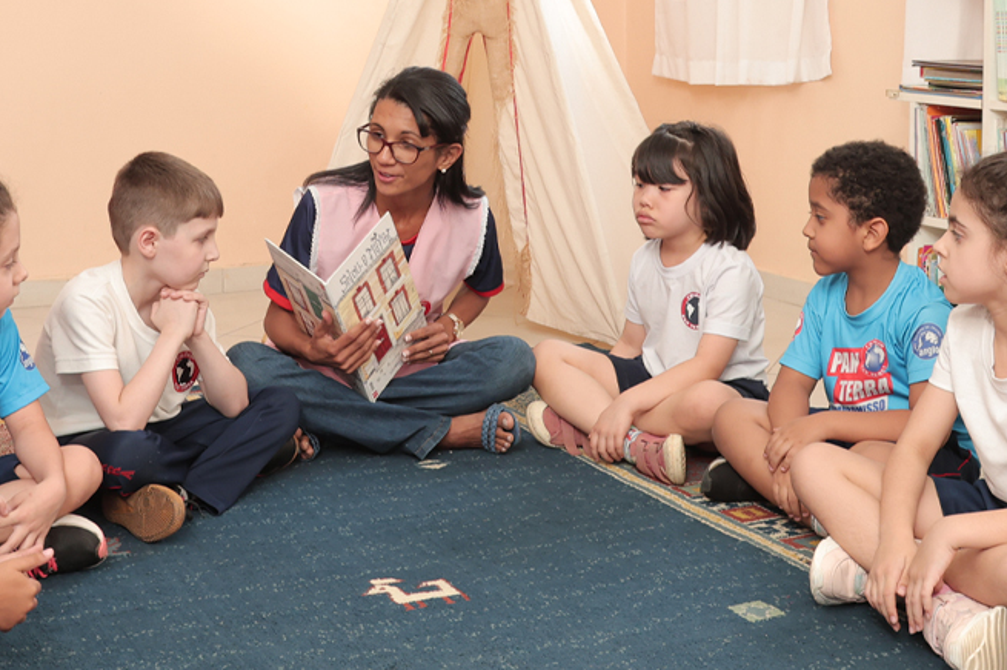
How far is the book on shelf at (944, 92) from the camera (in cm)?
221.7
